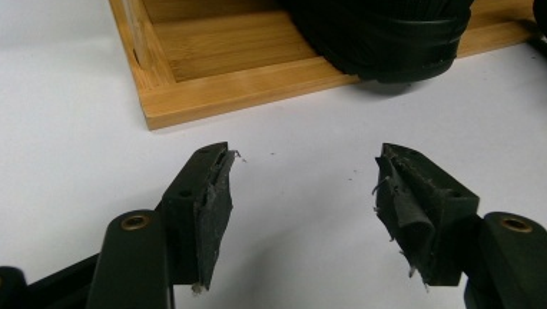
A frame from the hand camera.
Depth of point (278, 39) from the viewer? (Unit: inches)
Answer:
8.4 inches
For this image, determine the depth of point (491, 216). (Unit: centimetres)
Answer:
6.7 centimetres
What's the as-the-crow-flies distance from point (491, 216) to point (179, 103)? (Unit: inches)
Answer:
5.6 inches
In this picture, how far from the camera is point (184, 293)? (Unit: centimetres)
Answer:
12.0 centimetres
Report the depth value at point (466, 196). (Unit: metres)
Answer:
0.070 metres
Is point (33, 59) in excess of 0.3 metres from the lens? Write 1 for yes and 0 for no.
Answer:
0
